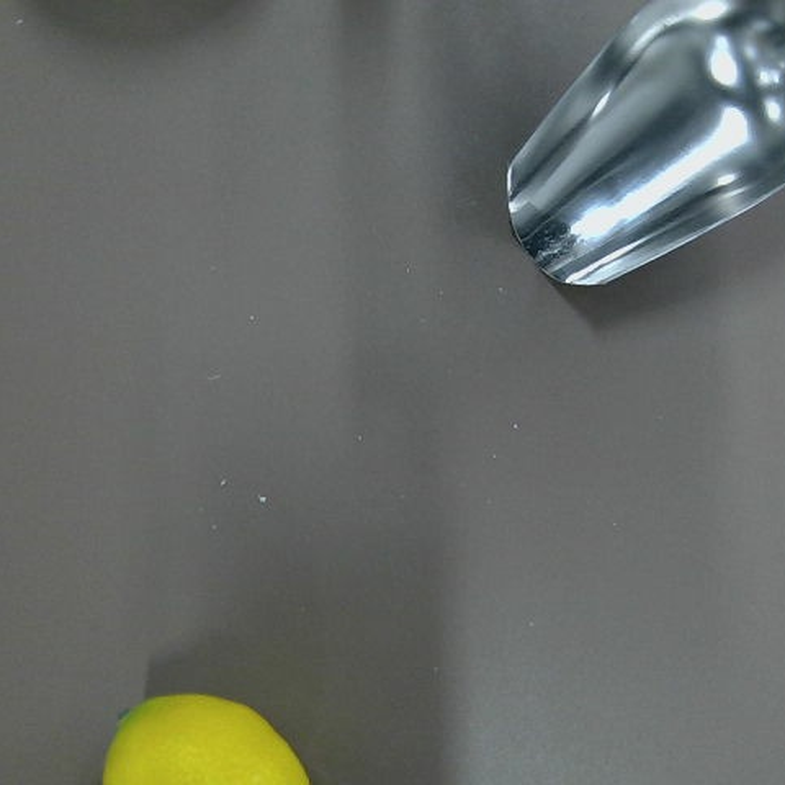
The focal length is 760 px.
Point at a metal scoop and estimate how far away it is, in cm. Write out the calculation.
Pixel: (704, 107)
Opposite edges: (612, 38), (763, 198)
Size in pixels = √((763 - 612)² + (198 - 38)²) = 220 px
Physical size ≈ 9.4 cm
Depth = focal length × physical size / size in pixels = 760 × 9.4 / 220 = 32.5 cm
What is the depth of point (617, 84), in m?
0.325
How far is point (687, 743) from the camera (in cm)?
32.4
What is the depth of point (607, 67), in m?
0.324
